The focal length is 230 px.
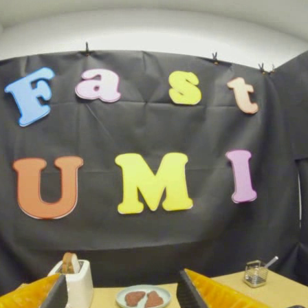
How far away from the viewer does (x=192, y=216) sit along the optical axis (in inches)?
38.34

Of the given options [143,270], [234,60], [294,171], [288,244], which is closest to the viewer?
[143,270]

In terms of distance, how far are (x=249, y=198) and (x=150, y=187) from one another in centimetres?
53.0

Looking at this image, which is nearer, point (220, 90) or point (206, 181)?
point (206, 181)

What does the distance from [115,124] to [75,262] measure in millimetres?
723

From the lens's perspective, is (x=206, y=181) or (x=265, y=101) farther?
(x=265, y=101)

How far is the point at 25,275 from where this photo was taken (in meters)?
0.74

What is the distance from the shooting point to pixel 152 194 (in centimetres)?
97.6

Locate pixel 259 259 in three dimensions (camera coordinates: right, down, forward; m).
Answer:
(0.595, 0.607, 0.990)

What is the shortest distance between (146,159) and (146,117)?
0.25 meters

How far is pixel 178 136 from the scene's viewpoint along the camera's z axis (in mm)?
1118

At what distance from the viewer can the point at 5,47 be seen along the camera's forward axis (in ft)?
3.96

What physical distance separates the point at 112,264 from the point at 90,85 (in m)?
1.01

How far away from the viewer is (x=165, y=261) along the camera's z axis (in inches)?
34.47

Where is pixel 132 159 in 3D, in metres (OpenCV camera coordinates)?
(-0.097, 0.029, 1.014)

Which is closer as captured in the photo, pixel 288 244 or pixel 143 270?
pixel 143 270

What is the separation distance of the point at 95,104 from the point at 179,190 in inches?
24.52

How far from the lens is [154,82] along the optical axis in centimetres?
119.6

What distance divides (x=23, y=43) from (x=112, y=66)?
2.477 feet

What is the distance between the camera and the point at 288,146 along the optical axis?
1.25 m

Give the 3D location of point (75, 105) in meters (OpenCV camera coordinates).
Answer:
(-0.378, -0.288, 1.054)

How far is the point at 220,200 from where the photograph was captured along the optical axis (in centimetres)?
103.2

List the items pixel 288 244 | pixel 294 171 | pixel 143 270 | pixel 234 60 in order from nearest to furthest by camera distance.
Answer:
pixel 143 270, pixel 288 244, pixel 294 171, pixel 234 60
